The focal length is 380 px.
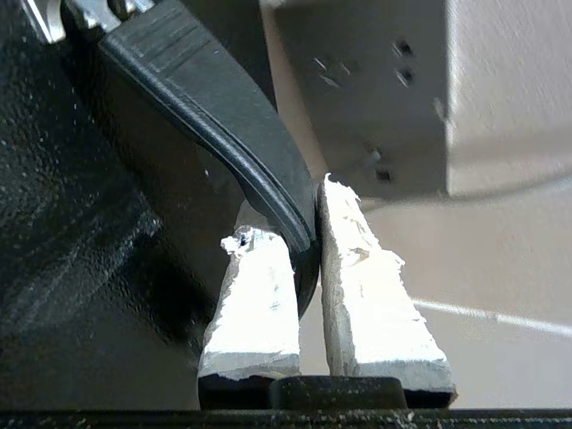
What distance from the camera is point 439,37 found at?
19.3 centimetres

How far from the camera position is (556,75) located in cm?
19.5

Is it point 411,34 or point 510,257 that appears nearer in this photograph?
point 411,34

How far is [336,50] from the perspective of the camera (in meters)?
0.218

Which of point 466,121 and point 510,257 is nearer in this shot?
point 466,121

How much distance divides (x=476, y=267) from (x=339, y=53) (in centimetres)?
25.0

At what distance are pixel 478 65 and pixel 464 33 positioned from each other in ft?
0.068

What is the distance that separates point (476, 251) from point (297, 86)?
220 millimetres

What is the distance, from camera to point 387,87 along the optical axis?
0.745 ft

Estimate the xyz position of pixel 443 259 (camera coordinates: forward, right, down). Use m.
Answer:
(0.374, 0.151, 0.043)

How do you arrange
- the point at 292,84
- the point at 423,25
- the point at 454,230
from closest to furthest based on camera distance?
the point at 423,25 → the point at 292,84 → the point at 454,230

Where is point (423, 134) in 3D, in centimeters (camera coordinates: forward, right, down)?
(24.6, 8.7, -5.0)

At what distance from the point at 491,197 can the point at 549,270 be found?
4.24 inches

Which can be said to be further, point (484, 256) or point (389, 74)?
point (484, 256)

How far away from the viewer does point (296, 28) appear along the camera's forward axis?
21.6 centimetres

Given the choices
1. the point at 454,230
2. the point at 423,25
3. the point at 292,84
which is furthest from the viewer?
the point at 454,230

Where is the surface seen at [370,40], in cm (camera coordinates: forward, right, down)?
(20.6, 4.5, -9.3)

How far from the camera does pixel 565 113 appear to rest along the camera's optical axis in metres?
0.210

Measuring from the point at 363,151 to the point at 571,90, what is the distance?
0.120 meters

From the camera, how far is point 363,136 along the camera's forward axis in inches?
10.47

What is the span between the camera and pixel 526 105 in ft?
0.698

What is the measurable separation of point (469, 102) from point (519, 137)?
3.9 cm

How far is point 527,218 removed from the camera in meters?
0.288
